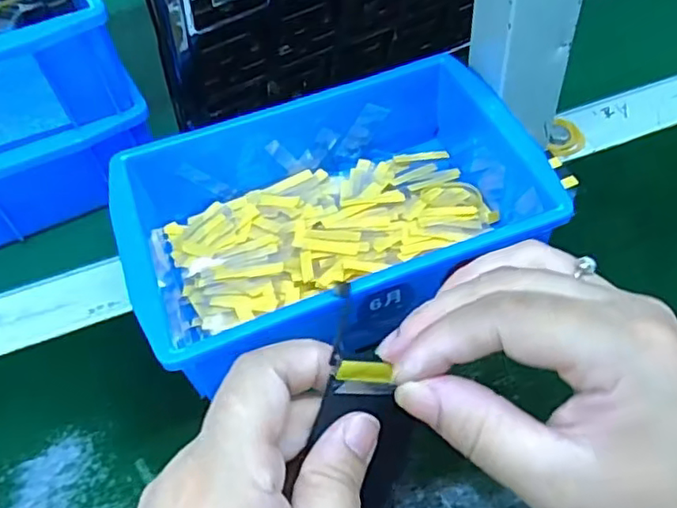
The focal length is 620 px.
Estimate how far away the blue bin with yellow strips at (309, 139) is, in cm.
32.9
